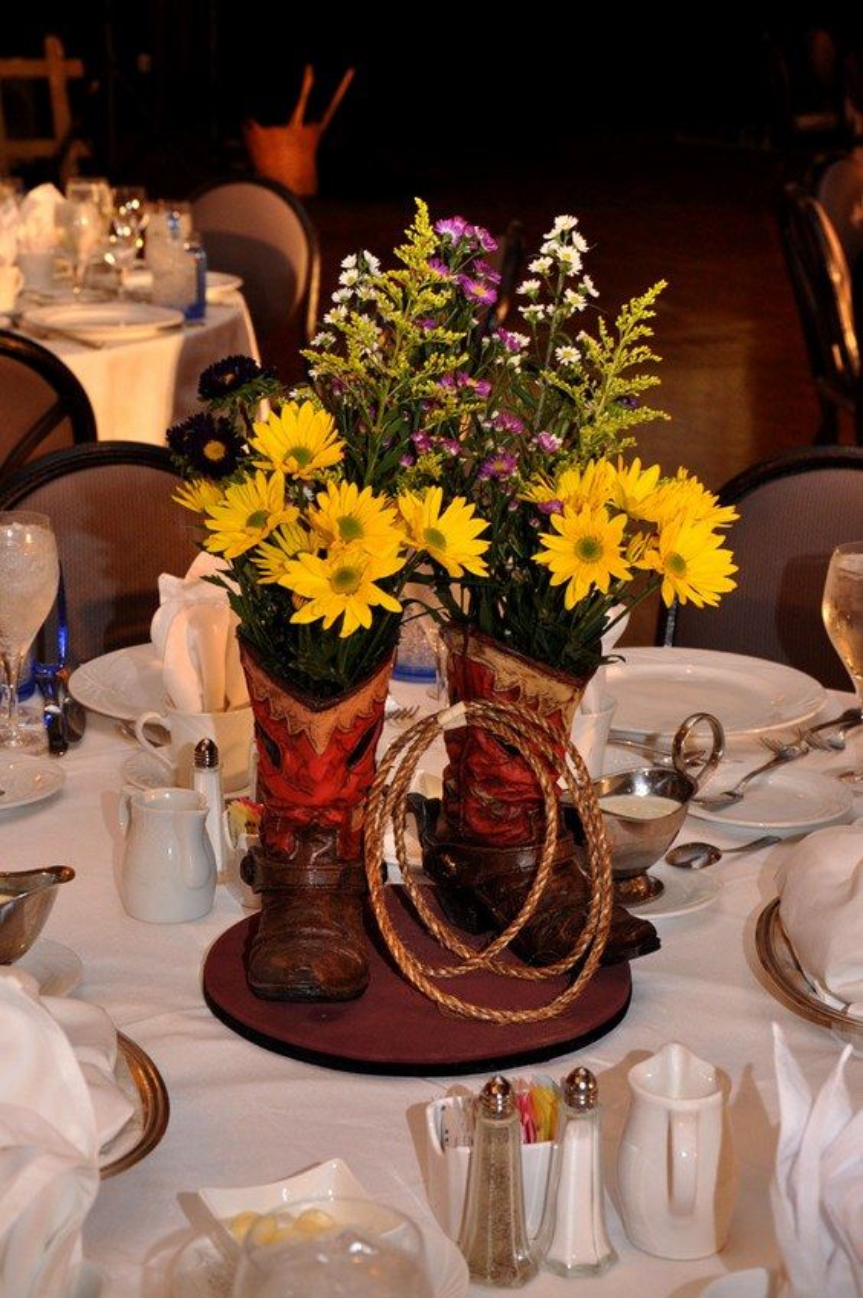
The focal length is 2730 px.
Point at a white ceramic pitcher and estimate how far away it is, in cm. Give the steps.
Location: (677, 1158)
Endpoints: (674, 1043), (678, 1257)
Span in pixels = sqrt((678 - 674)^2 + (1257 - 1043)^2) = 214 px
Physical span ≈ 11.5 cm
Depth = focal length * physical span / span in pixels = 2730 * 11.5 / 214 = 146.7 cm
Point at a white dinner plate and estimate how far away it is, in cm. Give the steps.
Location: (707, 691)
Endpoints: (606, 687), (825, 696)
Span in pixels = sqrt((825 - 606)^2 + (696 - 687)^2) = 219 px
Physical span ≈ 18.2 cm
Depth = focal length * physical span / span in pixels = 2730 * 18.2 / 219 = 226.9 cm
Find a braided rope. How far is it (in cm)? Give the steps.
Location: (485, 959)
Endpoints: (467, 705), (513, 1020)
Span in pixels = sqrt((513 - 467)^2 + (1020 - 705)^2) = 318 px
Physical span ≈ 19.3 cm
Depth = focal length * physical span / span in pixels = 2730 * 19.3 / 318 = 165.7 cm
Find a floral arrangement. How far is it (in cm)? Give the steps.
Location: (449, 468)
Endpoints: (182, 500), (687, 473)
Span in pixels = sqrt((687 - 182)^2 + (500 - 473)^2) = 506 px
Physical span ≈ 30.8 cm
Depth = focal length * physical span / span in pixels = 2730 * 30.8 / 506 = 166.2 cm
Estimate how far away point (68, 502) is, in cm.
278.6
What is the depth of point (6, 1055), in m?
1.44
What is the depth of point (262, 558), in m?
1.63
